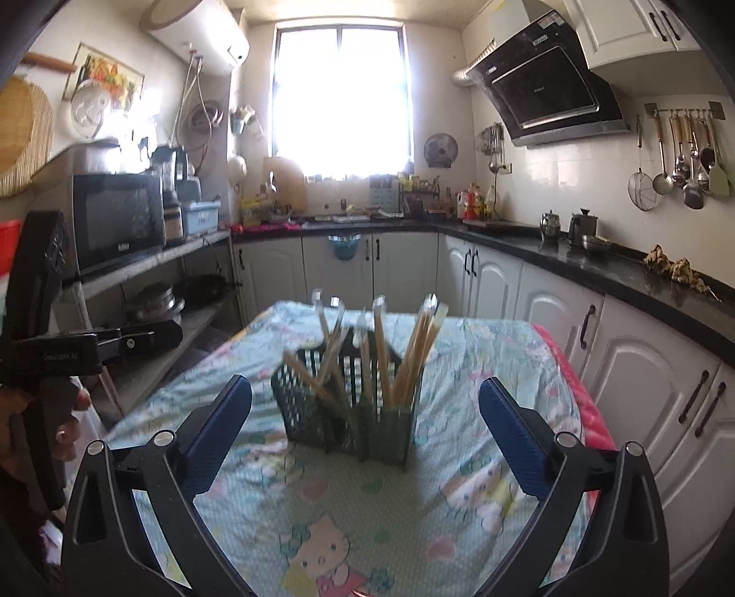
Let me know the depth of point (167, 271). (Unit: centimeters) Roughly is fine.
around 138 cm

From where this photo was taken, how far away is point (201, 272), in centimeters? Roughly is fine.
around 158 cm

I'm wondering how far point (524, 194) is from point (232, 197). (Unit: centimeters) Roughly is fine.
around 199 cm

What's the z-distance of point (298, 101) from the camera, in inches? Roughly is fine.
around 72 in

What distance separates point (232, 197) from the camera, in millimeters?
around 1766 mm

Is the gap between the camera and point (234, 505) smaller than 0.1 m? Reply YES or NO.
NO

